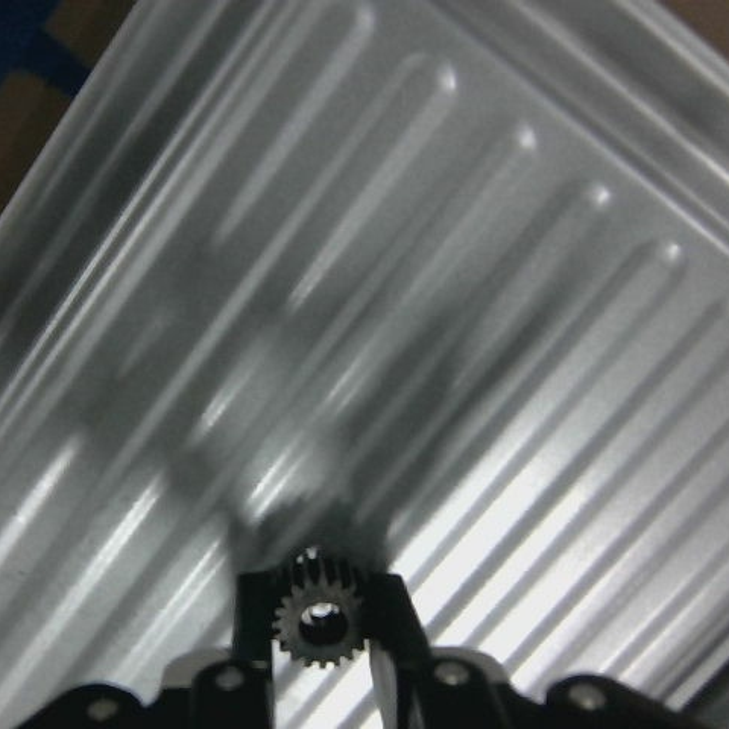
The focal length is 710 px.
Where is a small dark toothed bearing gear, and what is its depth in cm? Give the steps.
Position in the image: (319, 611)
Edges: (318, 552), (318, 662)
Size in pixels = 662 - 552 = 110 px
Real size ≈ 2.3 cm
Depth = focal length · real size / size in pixels = 710 · 2.3 / 110 = 14.8 cm
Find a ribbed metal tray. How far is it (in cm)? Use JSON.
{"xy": [377, 281], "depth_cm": 14.5}
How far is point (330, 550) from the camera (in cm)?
15.7
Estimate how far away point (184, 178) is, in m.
0.140
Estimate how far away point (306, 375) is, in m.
0.149
